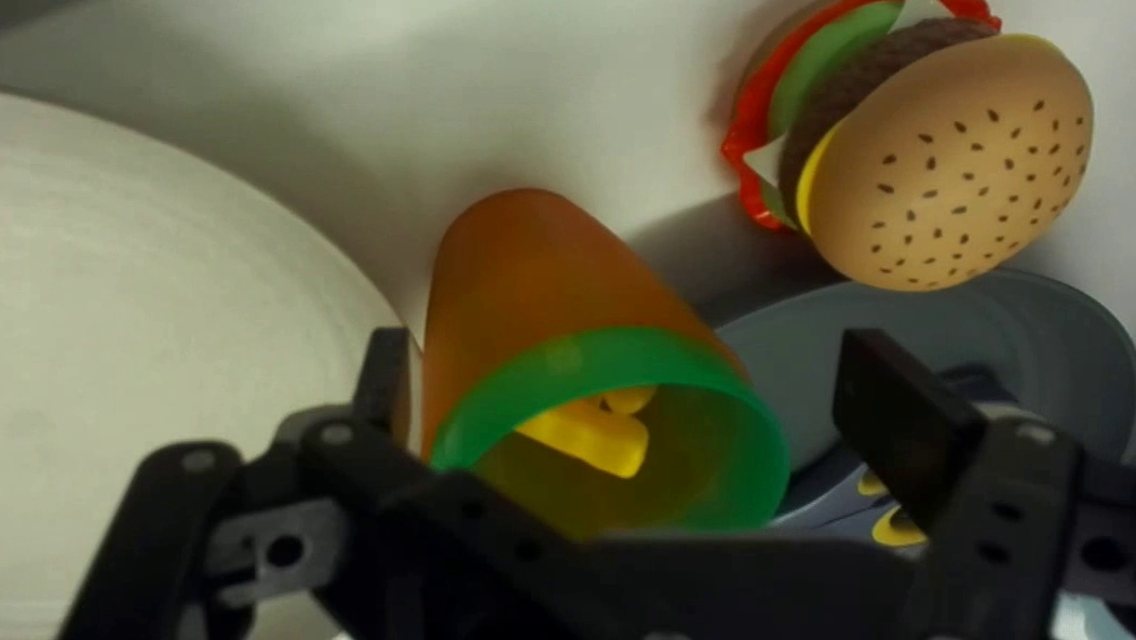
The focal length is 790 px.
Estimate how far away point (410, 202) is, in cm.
22.5
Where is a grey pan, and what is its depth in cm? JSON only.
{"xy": [1016, 324], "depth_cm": 27.7}
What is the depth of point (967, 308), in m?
0.27
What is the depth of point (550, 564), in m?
0.08
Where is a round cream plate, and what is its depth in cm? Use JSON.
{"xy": [61, 306], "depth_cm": 22.2}
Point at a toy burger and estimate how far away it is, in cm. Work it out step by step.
Location: (906, 149)
Edge pixels: (770, 50), (1052, 222)
Size in the image = √((1052 − 770)² + (222 − 50)²) = 330 px
Actual size ≈ 7.7 cm
Depth = focal length × actual size ÷ size in the image = 790 × 7.7 ÷ 330 = 18.4 cm
